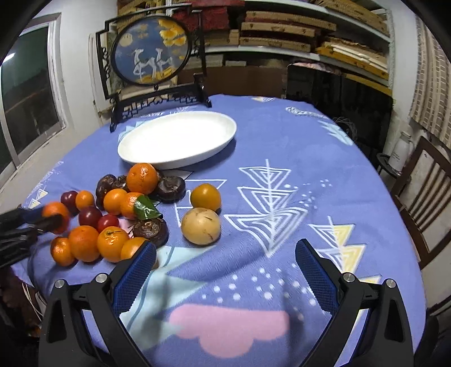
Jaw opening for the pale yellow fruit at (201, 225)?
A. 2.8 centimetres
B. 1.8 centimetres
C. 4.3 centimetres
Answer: C
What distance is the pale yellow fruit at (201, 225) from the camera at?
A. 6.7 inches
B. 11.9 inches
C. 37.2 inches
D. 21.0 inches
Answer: A
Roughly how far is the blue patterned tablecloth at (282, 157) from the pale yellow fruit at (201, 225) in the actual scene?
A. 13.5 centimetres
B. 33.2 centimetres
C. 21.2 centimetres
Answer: C
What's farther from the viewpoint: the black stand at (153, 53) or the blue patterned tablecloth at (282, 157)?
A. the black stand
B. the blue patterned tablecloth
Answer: A
